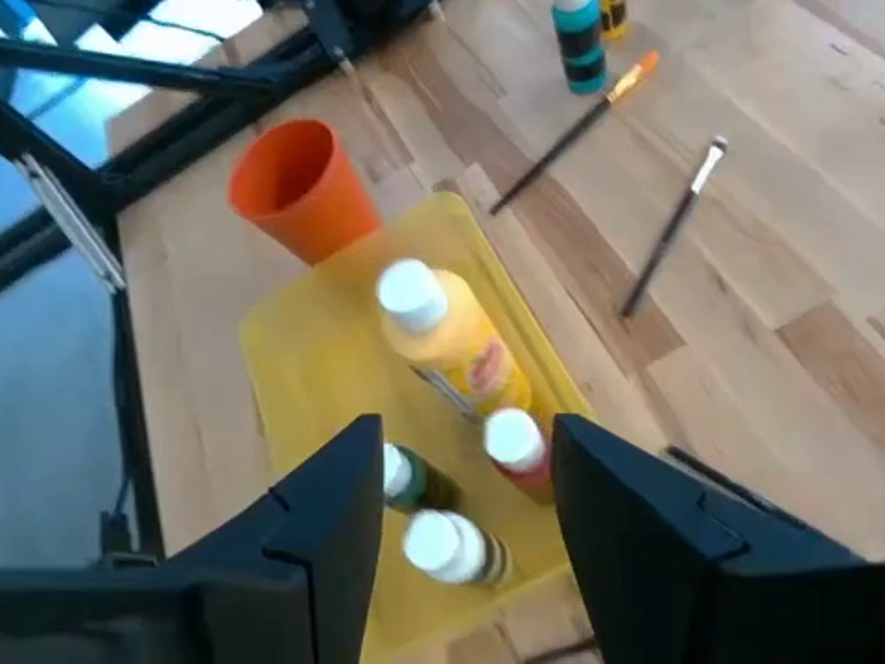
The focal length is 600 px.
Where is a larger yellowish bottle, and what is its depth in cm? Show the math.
Position in the image: (437, 325)
Edges: (413, 366), (487, 318)
Size in pixels = √((487 − 413)² + (366 − 318)²) = 88 px
Actual size ≈ 4.4 cm
Depth = focal length × actual size ÷ size in pixels = 600 × 4.4 ÷ 88 = 30.0 cm
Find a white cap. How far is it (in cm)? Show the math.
Position in the image: (413, 297)
Edges: (388, 267), (438, 324)
Size in pixels = √((438 − 388)² + (324 − 267)²) = 76 px
Actual size ≈ 3.5 cm
Depth = focal length × actual size ÷ size in pixels = 600 × 3.5 ÷ 76 = 27.6 cm
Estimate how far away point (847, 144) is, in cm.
39.8
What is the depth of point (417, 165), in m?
0.537
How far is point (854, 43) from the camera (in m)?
0.427
